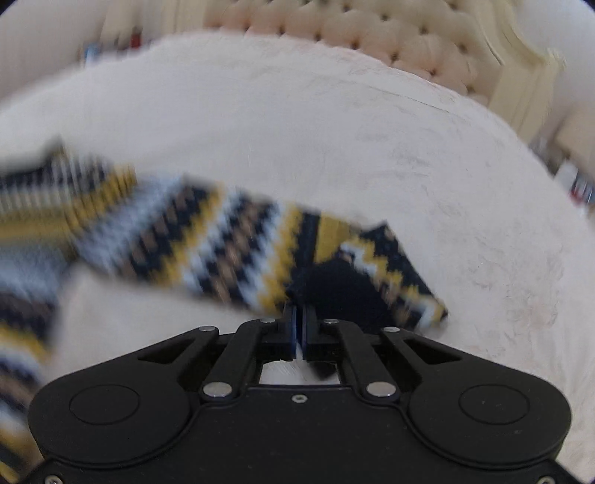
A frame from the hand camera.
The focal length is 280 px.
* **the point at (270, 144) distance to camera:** 33.9 cm
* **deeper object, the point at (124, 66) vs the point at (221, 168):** the point at (124, 66)
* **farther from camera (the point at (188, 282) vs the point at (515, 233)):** the point at (515, 233)
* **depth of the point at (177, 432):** 4.1 cm
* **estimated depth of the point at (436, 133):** 47.0 cm
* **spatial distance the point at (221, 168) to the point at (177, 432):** 27.8 cm
